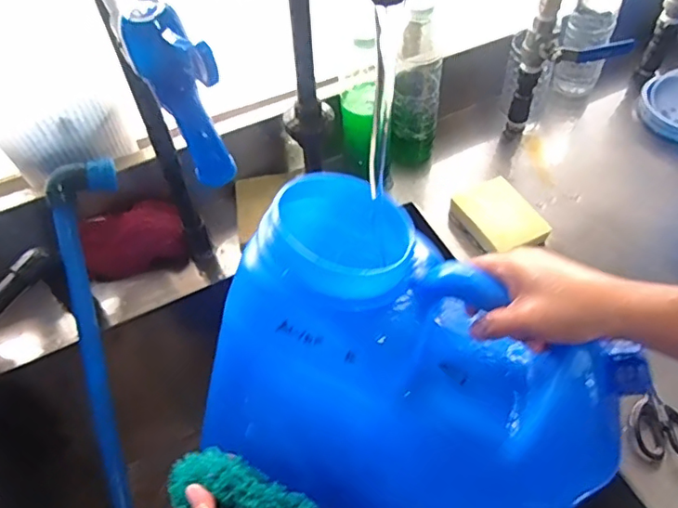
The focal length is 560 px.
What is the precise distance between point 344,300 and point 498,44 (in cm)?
49.5

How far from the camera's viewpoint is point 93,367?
601 mm

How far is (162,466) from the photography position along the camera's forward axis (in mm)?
933

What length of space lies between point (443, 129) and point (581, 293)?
19.10 inches

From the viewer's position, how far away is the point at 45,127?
0.552 meters

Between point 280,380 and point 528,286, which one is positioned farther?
point 280,380

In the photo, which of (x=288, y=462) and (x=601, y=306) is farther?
(x=288, y=462)

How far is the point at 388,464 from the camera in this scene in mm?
431

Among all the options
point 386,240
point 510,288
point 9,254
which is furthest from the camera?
point 9,254

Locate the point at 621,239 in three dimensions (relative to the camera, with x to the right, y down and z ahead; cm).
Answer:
(33.7, -1.8, 64.9)

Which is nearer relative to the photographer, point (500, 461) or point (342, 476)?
point (500, 461)

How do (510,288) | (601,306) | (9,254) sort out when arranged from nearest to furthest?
(601,306) → (510,288) → (9,254)

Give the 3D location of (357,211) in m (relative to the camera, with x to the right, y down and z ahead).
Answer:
(0.015, -0.035, 0.451)

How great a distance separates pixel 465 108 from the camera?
785mm

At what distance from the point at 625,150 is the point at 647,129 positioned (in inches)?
2.34

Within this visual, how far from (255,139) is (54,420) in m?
0.419

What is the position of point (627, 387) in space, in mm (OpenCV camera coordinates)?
(210, 97, 395)

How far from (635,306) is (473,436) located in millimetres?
149

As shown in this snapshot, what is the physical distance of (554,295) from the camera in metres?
0.365

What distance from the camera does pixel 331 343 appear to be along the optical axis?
0.402 m

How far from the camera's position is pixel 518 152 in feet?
2.513

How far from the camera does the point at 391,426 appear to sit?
0.417m

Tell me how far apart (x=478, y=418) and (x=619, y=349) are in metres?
0.116
